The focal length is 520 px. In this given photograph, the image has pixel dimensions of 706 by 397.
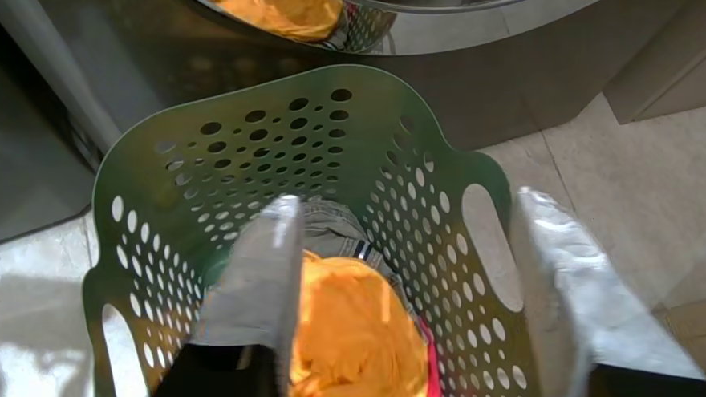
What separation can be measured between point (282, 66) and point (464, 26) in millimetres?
165

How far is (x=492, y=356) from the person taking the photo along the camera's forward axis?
0.438 metres

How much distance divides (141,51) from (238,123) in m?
0.095

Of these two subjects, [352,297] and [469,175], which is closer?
[469,175]

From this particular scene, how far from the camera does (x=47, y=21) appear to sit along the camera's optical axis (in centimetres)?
37.9

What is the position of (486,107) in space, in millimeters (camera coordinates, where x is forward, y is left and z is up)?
(653, -168, 114)

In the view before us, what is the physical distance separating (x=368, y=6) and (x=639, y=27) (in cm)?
37.3

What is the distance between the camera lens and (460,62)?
53.5 centimetres

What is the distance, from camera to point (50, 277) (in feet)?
2.169

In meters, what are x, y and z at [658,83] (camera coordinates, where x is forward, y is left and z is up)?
(0.736, -0.437, 0.165)

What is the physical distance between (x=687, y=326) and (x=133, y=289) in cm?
65.5

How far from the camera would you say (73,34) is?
1.293 feet

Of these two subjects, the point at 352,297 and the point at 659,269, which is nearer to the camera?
the point at 352,297

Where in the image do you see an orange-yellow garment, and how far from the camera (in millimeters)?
(355, 362), 520 millimeters

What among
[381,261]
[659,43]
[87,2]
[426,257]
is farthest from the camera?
[659,43]

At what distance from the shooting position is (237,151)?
0.507m

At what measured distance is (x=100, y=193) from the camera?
38.7 cm

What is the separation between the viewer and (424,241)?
20.66 inches
